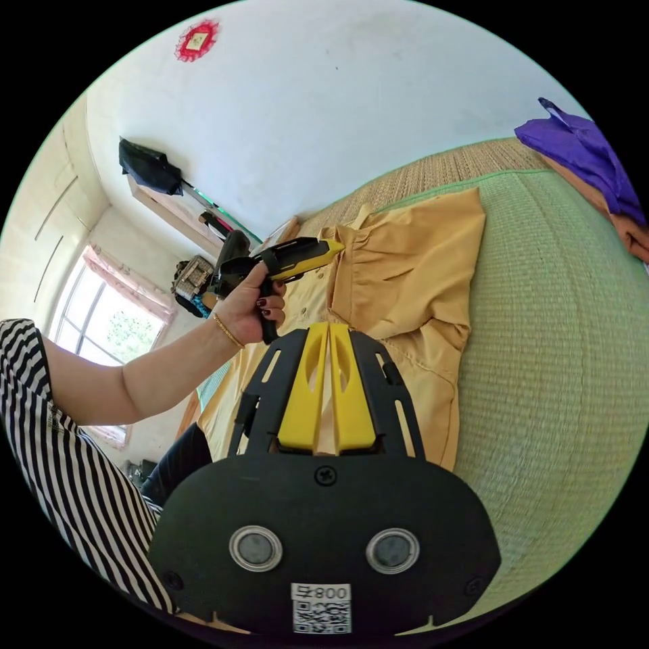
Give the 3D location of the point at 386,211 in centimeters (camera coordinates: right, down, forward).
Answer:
(14.4, -28.8, 40.1)

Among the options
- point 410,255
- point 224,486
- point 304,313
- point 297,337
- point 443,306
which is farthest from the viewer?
point 304,313

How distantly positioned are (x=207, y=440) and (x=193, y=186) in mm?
1533

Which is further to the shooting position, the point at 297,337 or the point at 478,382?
the point at 478,382

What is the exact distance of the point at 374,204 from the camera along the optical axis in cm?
47.1

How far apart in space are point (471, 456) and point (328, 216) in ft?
2.679

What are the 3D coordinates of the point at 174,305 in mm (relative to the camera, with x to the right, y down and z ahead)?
(-2436, -383, 2444)

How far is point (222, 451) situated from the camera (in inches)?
13.58

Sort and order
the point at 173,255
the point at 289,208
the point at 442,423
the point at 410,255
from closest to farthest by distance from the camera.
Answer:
1. the point at 442,423
2. the point at 410,255
3. the point at 289,208
4. the point at 173,255

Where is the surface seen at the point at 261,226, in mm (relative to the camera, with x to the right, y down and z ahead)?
(-444, -691, 1124)

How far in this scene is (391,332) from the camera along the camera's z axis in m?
0.205

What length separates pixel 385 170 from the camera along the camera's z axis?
0.527 m

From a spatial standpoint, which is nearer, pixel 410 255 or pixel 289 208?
pixel 410 255

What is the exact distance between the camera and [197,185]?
0.891 metres

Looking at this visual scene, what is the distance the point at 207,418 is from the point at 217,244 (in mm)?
2037

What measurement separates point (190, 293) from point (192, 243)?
617mm

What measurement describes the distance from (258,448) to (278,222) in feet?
4.035

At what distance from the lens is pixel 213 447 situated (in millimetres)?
389

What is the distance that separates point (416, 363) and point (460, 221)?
8.64 inches

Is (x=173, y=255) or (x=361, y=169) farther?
(x=173, y=255)

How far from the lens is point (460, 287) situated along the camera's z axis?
17.3 cm

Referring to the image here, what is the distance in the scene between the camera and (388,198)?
1.413 ft

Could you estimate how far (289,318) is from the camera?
0.449m
